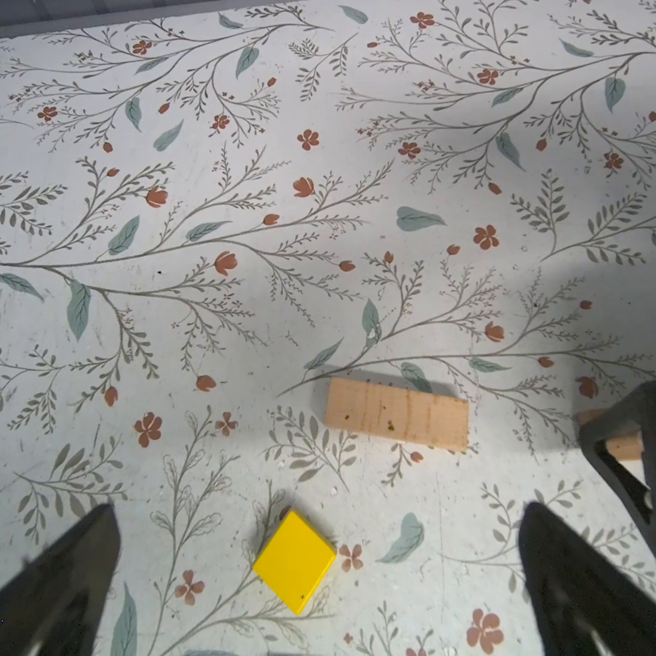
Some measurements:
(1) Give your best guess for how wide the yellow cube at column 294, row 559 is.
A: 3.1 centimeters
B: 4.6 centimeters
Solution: A
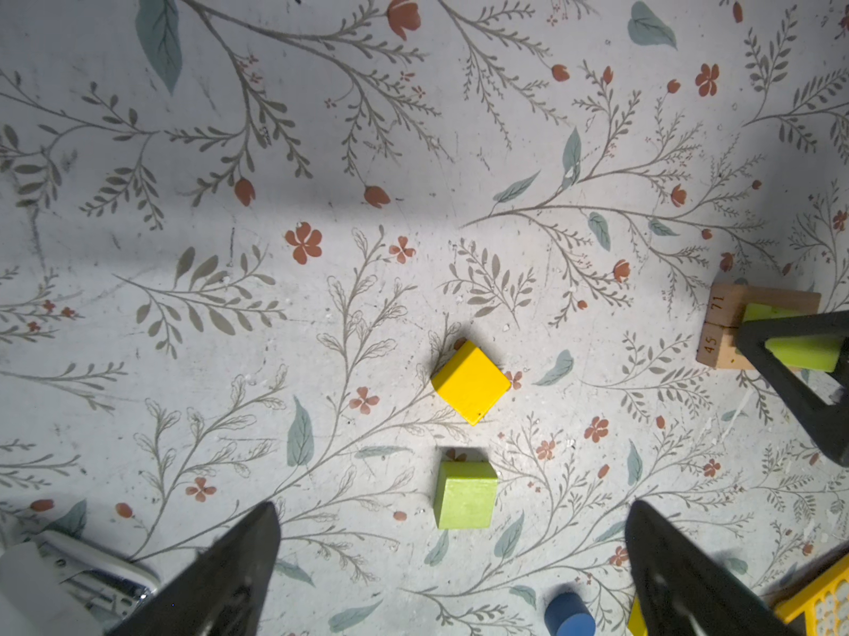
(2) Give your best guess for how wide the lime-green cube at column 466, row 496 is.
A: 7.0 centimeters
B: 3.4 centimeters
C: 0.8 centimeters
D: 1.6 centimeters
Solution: B
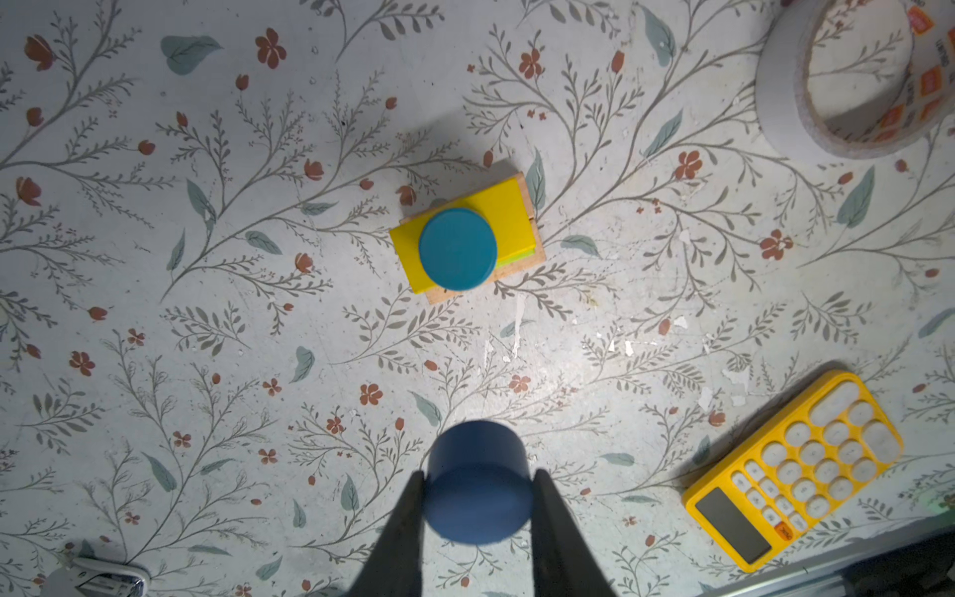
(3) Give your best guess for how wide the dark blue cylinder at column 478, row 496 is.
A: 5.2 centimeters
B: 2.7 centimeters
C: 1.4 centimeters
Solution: B
